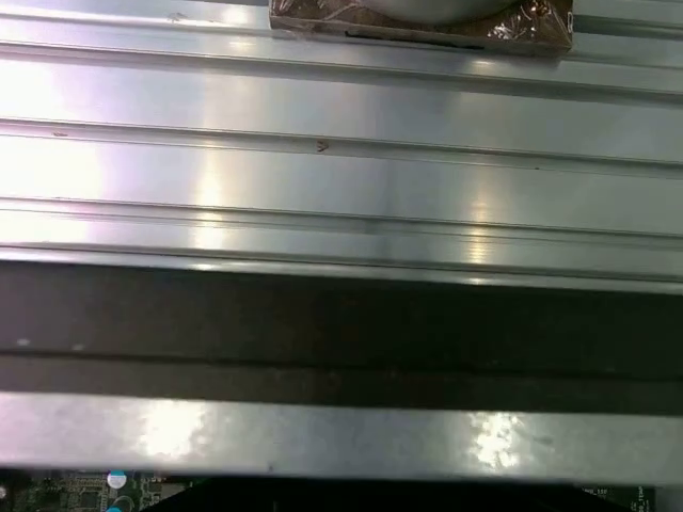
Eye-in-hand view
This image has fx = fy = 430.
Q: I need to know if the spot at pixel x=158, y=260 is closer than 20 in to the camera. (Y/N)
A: Y
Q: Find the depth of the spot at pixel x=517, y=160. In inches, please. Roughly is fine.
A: Approximately 9 in.
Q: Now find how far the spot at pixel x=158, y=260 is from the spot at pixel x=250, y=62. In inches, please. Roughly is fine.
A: They're about 5 in apart.
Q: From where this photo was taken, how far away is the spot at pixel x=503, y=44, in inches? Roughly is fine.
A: The spot at pixel x=503, y=44 sits about 9 in away.
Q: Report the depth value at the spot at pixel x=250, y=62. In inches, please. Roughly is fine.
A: Approximately 9 in.
